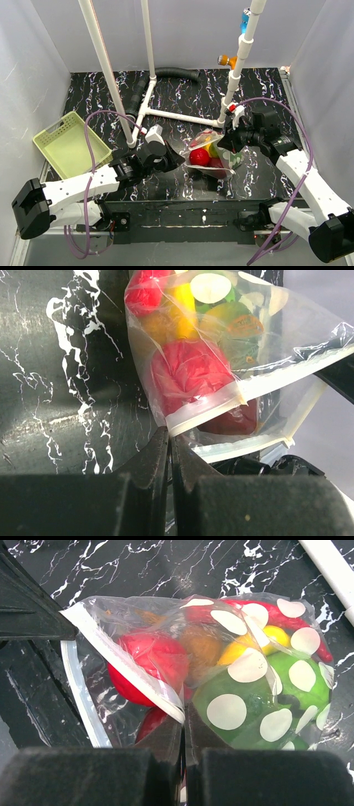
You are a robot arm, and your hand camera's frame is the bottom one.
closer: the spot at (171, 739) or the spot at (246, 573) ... The spot at (171, 739).
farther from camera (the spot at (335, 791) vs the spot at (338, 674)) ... The spot at (338, 674).
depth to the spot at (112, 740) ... 35 cm.
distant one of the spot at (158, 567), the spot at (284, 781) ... The spot at (158, 567).
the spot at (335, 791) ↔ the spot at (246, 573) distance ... 33 cm.
